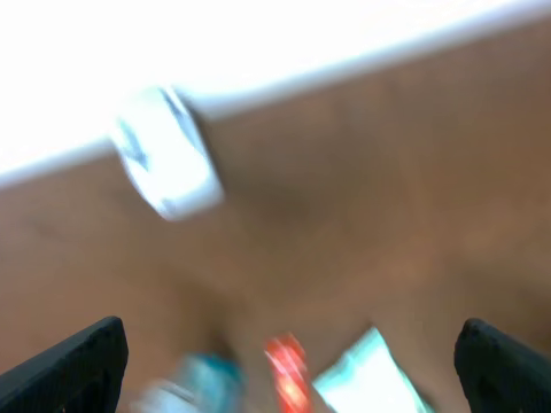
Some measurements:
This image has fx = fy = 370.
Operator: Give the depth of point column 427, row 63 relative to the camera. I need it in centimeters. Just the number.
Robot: 56.0
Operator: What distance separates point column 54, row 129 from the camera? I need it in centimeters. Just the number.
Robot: 52.1
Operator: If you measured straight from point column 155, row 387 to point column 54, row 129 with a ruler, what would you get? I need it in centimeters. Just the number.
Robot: 37.0
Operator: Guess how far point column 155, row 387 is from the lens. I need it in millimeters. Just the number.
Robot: 387
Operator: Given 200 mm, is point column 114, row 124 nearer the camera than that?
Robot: nope
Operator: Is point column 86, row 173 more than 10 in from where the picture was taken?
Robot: yep
